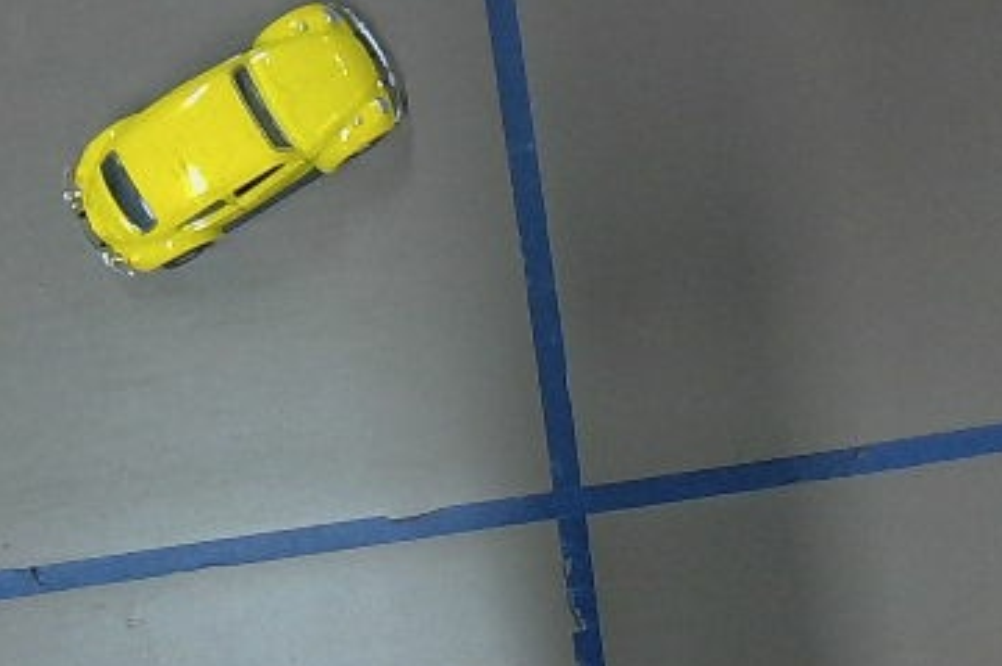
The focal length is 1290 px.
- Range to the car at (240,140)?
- 396 millimeters
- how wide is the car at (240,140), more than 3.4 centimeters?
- Yes
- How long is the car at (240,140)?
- 111 millimeters
